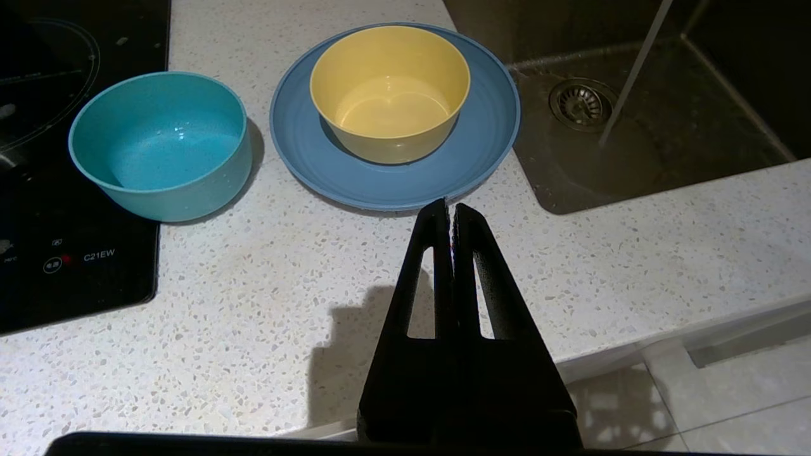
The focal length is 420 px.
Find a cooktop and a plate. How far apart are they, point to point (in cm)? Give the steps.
Cooktop: at (80, 45), depth ~ 41.6 cm
Plate: at (370, 185), depth ~ 33.4 cm
Gap in the image plane ~ 34.2 cm
Depth gap = 41.6 - 33.4 = 8.2 cm
Distance = sqrt(gap in the image plane**2 + depth gap**2) = sqrt(34.2**2 + 8.2**2) = 35.2 cm
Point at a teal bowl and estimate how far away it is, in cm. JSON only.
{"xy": [159, 141], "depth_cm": 34.4}
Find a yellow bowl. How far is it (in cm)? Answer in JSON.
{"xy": [389, 80], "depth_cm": 37.9}
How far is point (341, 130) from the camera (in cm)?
31.3
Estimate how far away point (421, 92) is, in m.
0.375
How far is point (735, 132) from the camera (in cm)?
61.2
